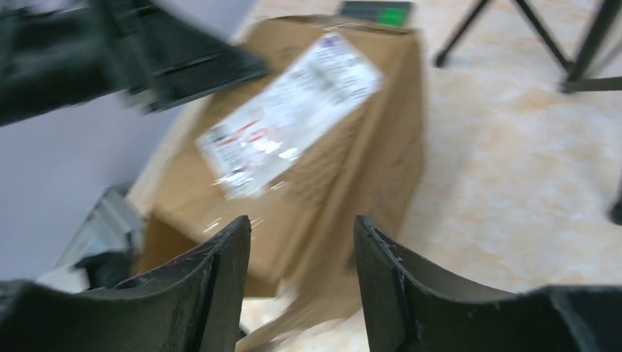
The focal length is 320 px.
where is the white shipping label relative to the camera? answer as x, y, z in meters, using x right, y down, z forward.
(-0.041, -0.024, 0.226)
